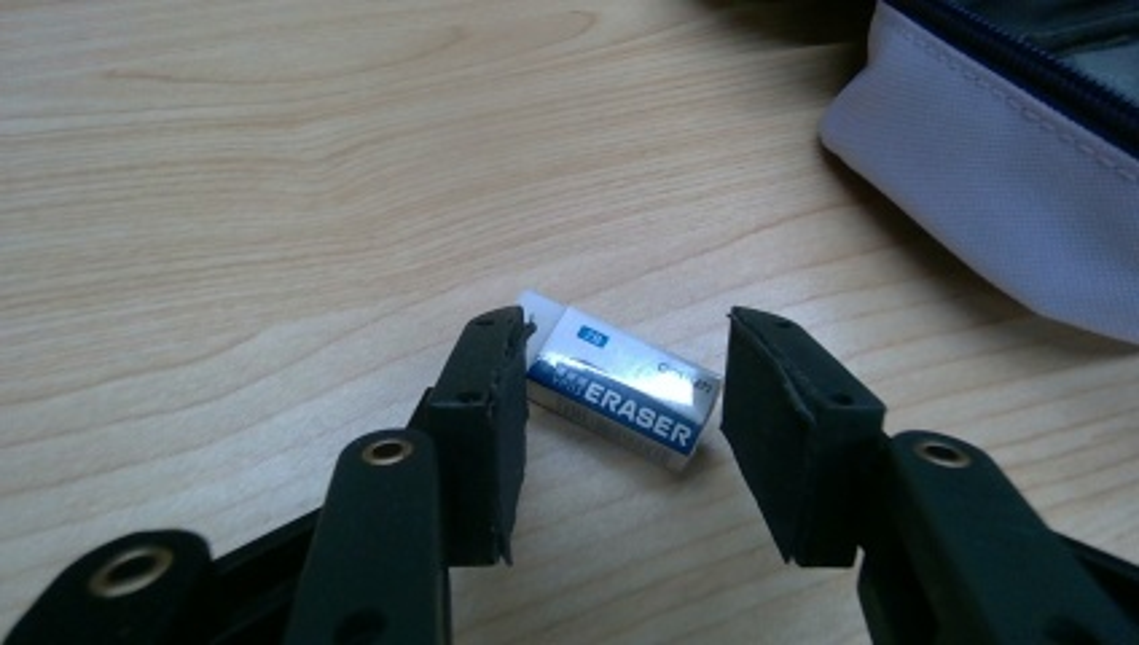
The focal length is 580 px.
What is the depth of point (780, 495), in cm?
7.7
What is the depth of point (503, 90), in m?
0.165
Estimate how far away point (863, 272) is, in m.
0.138
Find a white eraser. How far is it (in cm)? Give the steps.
Location: (619, 388)
Opposite edges: (584, 426), (627, 333)
Size in pixels = sqrt((627 - 584)**2 + (426 - 333)**2) = 102 px
Actual size ~ 1.9 cm
Distance = focal length * actual size / size in pixels = 580 * 1.9 / 102 = 10.8 cm
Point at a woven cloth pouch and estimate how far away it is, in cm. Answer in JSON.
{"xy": [992, 173], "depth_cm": 11.5}
